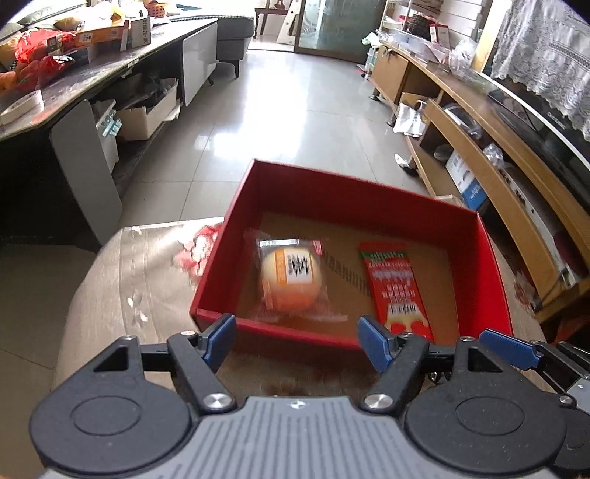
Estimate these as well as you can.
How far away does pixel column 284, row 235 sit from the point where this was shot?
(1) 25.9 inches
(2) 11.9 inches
(2)
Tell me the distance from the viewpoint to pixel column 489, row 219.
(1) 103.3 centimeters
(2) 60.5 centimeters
(2)
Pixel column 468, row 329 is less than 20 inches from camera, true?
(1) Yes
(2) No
(1)
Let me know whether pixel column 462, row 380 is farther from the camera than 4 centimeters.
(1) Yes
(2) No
(1)
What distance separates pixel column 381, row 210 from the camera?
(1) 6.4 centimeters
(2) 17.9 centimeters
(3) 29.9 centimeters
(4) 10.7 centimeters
(3)
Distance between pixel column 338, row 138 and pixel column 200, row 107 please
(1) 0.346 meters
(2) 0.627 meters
(2)
